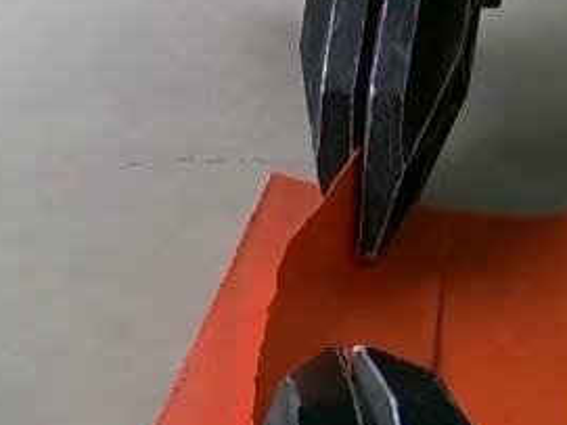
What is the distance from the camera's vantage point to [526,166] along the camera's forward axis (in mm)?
170

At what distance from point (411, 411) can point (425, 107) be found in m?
0.080

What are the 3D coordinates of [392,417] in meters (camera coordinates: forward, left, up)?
(0.071, -0.009, -0.018)

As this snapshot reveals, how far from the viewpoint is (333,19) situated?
15.1 cm

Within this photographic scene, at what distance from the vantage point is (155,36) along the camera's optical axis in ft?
0.669

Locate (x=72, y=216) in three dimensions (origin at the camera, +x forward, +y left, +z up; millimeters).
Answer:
(159, 41, -1)

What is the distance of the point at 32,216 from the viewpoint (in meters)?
0.159

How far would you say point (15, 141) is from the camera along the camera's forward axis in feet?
0.577

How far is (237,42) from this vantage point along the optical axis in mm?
203

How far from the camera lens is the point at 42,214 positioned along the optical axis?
6.28 inches

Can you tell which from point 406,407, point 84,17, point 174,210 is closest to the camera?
point 406,407

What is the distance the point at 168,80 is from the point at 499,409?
0.106 metres

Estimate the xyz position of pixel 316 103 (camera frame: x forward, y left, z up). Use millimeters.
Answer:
(151, -6, 19)

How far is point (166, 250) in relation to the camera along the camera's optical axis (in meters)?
0.153

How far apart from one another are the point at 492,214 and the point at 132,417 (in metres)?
0.078

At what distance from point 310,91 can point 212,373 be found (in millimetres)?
55

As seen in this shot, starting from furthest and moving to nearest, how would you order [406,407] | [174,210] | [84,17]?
1. [84,17]
2. [174,210]
3. [406,407]

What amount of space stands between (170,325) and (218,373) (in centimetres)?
1.3

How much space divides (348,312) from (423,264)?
0.76 inches

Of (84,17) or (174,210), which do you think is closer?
(174,210)

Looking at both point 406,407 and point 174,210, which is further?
point 174,210

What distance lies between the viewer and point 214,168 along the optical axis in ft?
0.555
